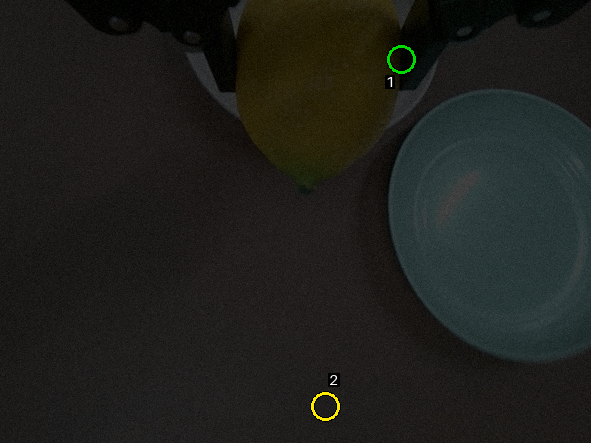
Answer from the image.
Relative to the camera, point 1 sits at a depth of 0.147 m.
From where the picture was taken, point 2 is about 0.237 m away.
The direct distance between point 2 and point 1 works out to 0.203 m.
